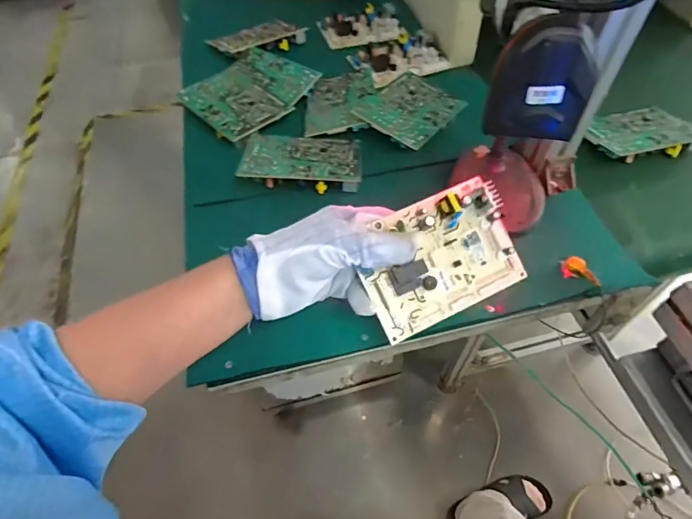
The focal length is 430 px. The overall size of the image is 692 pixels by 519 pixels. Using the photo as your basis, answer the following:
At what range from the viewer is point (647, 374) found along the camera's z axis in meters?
0.491

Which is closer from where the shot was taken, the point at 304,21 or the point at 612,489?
the point at 304,21

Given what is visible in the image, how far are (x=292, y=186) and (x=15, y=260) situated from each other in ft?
4.490

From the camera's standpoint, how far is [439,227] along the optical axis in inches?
14.58

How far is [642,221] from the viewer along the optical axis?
1.564ft

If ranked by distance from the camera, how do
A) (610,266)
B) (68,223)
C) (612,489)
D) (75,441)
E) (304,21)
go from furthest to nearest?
(68,223) > (612,489) > (304,21) > (610,266) > (75,441)

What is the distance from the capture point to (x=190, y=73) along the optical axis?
2.290ft

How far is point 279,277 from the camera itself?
1.061 ft

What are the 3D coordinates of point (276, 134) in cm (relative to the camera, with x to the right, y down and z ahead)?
(-8.9, -16.0, 56.2)

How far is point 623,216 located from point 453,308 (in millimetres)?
272

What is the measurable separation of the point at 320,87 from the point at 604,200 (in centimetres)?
40.3

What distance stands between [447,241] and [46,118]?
205.5 cm

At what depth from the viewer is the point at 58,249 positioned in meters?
1.432

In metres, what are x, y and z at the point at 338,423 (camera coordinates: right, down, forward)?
(-0.017, 0.435, 1.117)

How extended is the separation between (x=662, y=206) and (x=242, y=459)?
1045mm

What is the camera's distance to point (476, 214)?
378mm

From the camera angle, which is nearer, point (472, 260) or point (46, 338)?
point (46, 338)

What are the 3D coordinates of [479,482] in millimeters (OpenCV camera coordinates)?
(320, 534, 990)

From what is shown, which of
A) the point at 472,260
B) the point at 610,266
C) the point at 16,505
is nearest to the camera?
the point at 16,505

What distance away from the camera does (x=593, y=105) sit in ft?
1.460

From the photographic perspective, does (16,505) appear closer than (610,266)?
Yes

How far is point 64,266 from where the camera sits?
139.8 cm

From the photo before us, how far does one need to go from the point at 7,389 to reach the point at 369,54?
2.059ft
